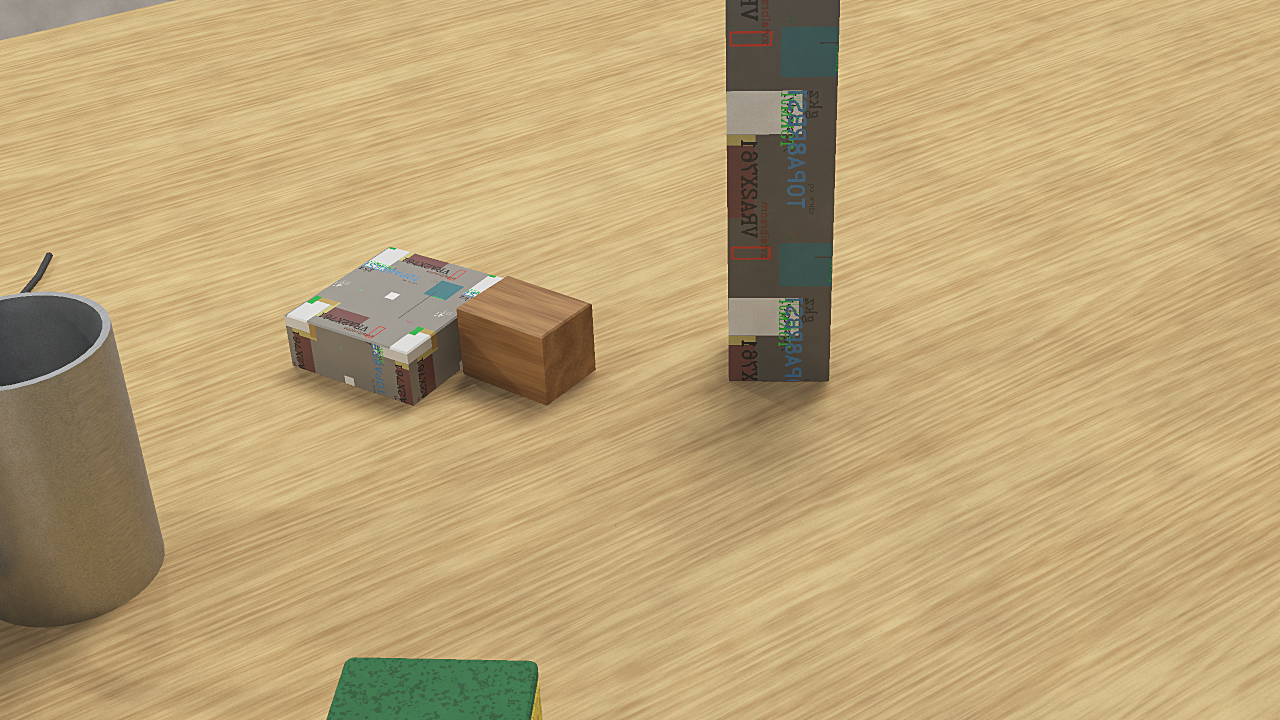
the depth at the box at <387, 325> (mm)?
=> 769 mm
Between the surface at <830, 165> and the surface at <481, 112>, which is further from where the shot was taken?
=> the surface at <481, 112>
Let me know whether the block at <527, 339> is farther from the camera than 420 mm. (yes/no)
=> yes
